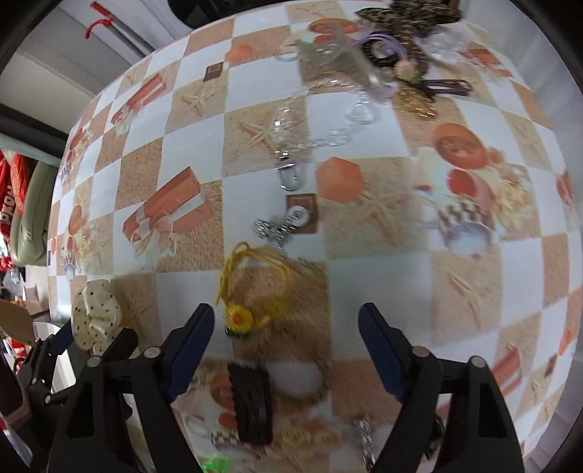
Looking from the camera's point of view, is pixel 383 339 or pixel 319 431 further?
pixel 319 431

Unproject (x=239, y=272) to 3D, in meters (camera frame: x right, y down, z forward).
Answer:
(-0.030, 0.016, 0.144)

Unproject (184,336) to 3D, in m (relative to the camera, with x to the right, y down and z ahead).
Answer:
(-0.042, 0.036, 0.081)

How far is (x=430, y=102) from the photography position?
12.1 cm

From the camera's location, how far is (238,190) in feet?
0.486

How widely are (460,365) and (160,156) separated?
25.1 cm

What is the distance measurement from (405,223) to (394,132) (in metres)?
0.066

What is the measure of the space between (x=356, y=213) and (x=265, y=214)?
0.186ft

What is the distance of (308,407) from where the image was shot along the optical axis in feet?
0.415

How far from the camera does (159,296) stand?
0.157 meters

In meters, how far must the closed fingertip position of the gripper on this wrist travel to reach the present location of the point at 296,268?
0.026

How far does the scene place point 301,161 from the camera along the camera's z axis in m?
0.140

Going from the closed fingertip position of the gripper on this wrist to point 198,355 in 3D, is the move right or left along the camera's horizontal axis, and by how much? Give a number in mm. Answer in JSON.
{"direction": "left", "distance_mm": 40}

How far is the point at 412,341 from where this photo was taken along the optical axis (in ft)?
0.384

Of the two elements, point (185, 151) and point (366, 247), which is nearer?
point (366, 247)

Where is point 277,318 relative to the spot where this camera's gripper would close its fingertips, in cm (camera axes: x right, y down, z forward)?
(-0.6, 0.8, 0.7)

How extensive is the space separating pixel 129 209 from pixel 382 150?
217 millimetres

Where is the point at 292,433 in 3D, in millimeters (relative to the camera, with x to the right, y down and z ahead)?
(5, 139, 126)

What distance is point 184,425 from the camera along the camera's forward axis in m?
0.145

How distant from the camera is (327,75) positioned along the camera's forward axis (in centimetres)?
14.1

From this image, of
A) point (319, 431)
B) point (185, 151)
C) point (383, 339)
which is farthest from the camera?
point (185, 151)

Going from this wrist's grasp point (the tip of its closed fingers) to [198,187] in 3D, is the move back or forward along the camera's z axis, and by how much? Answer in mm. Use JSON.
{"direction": "forward", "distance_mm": 26}

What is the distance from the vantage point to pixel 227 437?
0.136 metres

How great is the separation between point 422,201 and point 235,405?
0.189m

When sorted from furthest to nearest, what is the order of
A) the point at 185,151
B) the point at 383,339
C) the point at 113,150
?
the point at 113,150
the point at 185,151
the point at 383,339

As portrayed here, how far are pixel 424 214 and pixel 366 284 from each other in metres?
0.059

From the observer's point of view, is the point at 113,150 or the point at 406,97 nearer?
the point at 406,97
